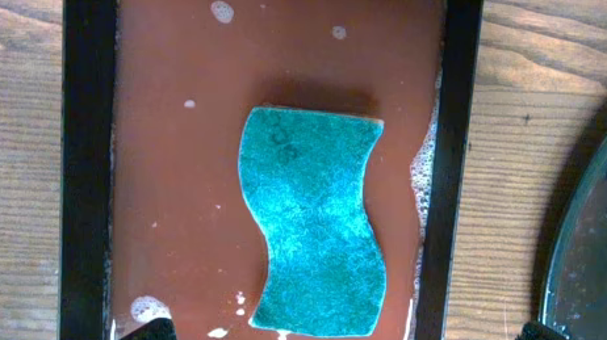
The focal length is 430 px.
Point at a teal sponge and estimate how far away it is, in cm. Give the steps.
Location: (315, 223)
Endpoints: (310, 111), (314, 337)
Size in pixels = √((314 - 310)² + (337 - 111)²) = 226 px
Actual size ≈ 11.7 cm
Distance from the camera = focal length · actual size / size in pixels = 430 · 11.7 / 226 = 22.3 cm
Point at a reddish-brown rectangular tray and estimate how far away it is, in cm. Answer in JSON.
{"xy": [174, 152], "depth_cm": 23.0}
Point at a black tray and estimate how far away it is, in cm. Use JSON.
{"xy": [184, 205], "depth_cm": 23.4}
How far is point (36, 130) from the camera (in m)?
0.226
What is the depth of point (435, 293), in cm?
23.3
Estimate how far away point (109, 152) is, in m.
0.225
